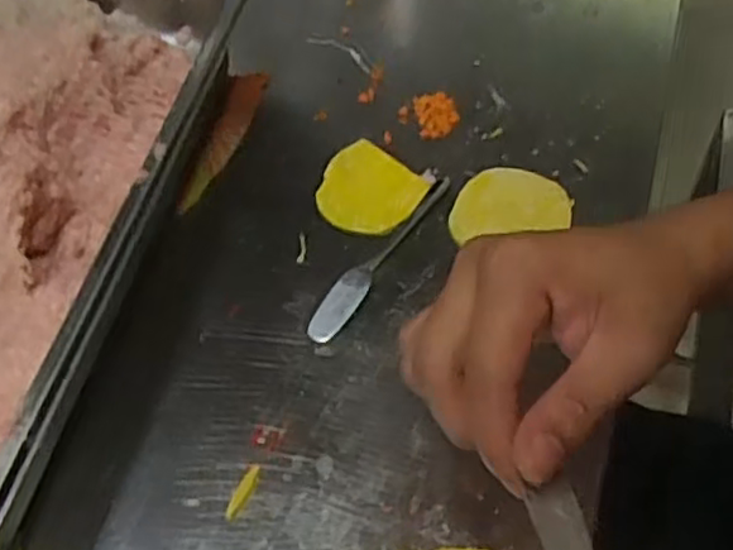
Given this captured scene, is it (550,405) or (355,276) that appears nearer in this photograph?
(550,405)

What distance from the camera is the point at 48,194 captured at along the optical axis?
0.42m

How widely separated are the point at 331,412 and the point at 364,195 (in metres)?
0.15

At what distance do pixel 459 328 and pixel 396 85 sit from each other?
1048mm

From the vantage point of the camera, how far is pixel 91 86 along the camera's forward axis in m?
0.48

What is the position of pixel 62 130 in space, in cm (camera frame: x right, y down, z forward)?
(-16.9, -8.0, 47.0)

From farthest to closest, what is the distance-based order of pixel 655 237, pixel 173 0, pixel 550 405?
pixel 173 0, pixel 655 237, pixel 550 405

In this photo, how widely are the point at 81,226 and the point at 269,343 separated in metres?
0.11

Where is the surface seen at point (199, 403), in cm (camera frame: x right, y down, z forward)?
(-8.7, 6.8, 42.6)

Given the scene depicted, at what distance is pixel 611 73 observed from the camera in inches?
69.63

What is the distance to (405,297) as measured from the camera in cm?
46.6

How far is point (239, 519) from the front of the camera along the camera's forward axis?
0.39m

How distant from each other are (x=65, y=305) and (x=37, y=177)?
0.215ft

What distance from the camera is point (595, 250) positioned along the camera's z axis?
282 millimetres

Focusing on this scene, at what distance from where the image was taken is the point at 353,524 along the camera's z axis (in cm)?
38.5

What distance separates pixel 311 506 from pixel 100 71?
27.7 centimetres

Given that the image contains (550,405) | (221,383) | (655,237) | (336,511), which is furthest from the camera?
(221,383)

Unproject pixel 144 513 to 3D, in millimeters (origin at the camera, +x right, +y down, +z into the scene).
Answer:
(-106, 115, 389)

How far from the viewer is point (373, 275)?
0.47 metres

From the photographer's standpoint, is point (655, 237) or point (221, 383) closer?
point (655, 237)

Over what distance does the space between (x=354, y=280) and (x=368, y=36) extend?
752 mm

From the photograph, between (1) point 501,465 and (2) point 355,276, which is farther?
(2) point 355,276

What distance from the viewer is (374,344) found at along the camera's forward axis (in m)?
0.45
